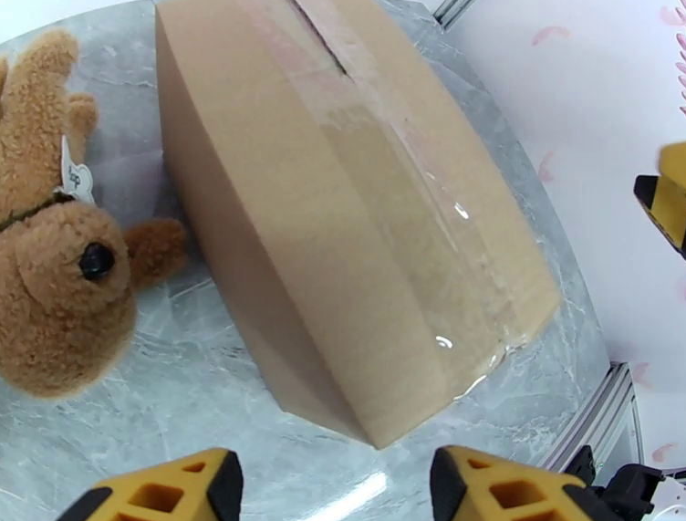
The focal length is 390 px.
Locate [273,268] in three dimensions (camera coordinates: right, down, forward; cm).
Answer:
(-2.4, 0.3, 13.3)

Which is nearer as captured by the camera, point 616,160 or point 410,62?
point 410,62

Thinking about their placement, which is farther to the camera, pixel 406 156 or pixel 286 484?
pixel 286 484

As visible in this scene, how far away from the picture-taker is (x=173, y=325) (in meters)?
0.255

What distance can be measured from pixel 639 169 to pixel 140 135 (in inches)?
25.89

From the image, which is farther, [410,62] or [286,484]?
[286,484]

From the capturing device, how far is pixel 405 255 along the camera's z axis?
14.4 cm

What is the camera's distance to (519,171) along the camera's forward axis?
507 mm

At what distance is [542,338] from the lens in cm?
42.2

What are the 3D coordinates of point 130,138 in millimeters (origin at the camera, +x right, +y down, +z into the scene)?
(-183, -107, 280)

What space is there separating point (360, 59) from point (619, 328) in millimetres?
641

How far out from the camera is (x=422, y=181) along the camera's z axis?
0.514 feet

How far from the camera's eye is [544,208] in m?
0.508

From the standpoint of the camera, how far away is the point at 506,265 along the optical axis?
0.164m

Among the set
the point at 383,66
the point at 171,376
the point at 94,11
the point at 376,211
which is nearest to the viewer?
the point at 376,211

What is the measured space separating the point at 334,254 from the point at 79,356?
14.0cm

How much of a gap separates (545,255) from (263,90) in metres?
0.456

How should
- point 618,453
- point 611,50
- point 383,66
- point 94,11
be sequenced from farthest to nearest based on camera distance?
point 618,453, point 611,50, point 94,11, point 383,66

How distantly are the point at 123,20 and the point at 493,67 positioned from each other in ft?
1.958

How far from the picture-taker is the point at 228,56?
14.4 cm

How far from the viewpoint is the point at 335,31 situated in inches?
6.50

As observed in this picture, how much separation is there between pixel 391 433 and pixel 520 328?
0.076 metres

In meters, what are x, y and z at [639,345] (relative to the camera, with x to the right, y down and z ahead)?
(0.525, 0.143, 0.503)
